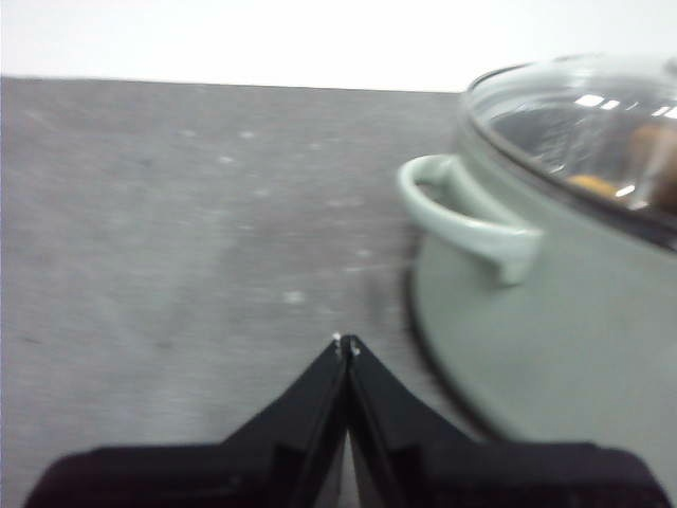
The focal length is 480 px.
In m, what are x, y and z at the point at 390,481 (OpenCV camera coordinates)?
(0.007, 0.034, 0.072)

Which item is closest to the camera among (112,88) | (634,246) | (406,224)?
(634,246)

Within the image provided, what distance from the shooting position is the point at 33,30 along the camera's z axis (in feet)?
2.17

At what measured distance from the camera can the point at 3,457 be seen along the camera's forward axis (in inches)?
8.72

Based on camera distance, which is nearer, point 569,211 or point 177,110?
point 569,211

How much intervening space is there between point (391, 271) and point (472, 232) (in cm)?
18.2

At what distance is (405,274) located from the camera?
35.8 centimetres

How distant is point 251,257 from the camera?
36.3 cm

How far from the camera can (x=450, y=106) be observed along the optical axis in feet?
2.31

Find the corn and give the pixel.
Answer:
(592,185)

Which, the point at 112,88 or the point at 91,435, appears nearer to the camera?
the point at 91,435

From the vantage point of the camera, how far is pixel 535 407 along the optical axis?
0.20m

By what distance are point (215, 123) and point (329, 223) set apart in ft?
0.86

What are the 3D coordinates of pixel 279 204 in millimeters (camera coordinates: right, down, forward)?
(-60, -45, 433)

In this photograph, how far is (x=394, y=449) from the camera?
0.240ft

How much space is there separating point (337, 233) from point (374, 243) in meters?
0.03

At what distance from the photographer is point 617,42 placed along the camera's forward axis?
2.513 ft

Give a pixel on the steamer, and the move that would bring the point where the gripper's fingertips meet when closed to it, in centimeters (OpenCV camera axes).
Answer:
(550, 307), offset (7.8, -0.7, 5.2)

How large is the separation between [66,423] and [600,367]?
243 mm
